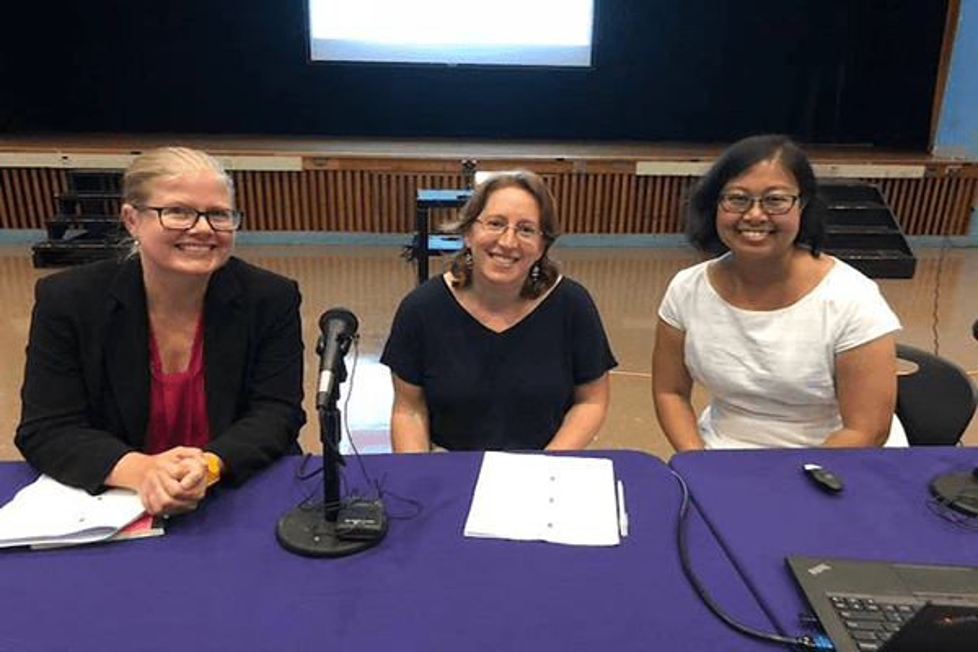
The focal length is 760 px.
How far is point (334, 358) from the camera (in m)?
1.18
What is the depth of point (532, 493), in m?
1.36
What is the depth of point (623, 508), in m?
1.32
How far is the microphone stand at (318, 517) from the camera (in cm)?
123.5
